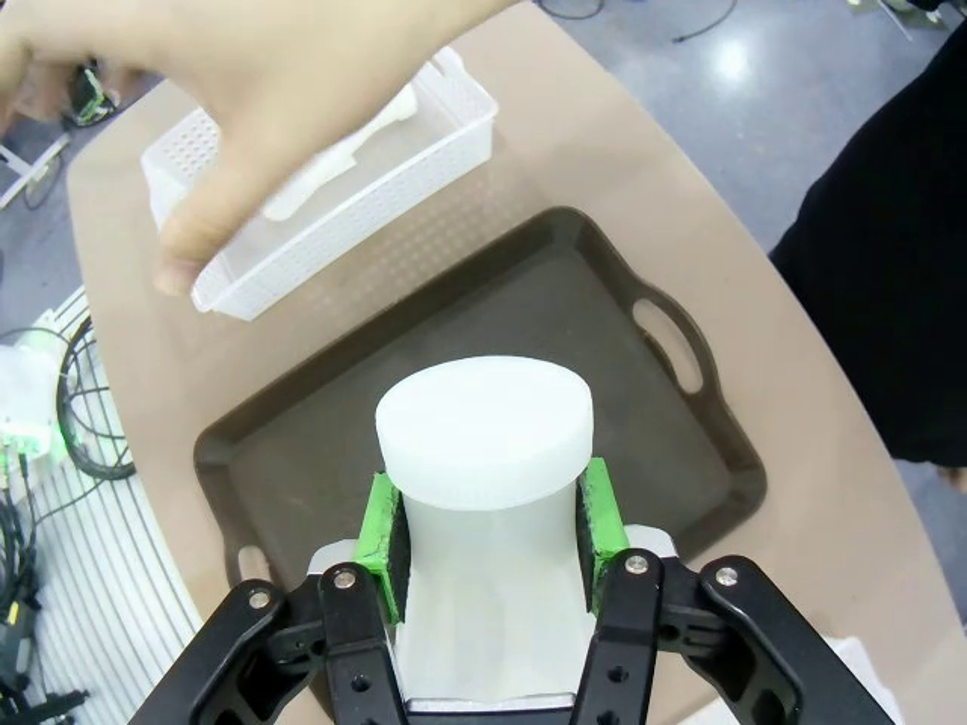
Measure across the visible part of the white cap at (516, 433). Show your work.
Real size ≈ 5.1 cm
Opposite edges: (378, 433), (593, 433)
Size in the image = 593 − 378 = 215 px
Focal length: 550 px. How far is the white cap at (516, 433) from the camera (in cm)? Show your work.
Distance from the camera = focal length × real size ÷ size in the image = 550 × 5.1 ÷ 215 = 13.0 cm
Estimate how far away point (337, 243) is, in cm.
43.9
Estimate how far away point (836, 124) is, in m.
1.38
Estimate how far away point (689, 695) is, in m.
0.36
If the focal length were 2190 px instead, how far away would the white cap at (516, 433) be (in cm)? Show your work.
Distance from the camera = focal length × real size ÷ size in the image = 2190 × 5.1 ÷ 215 = 51.9 cm
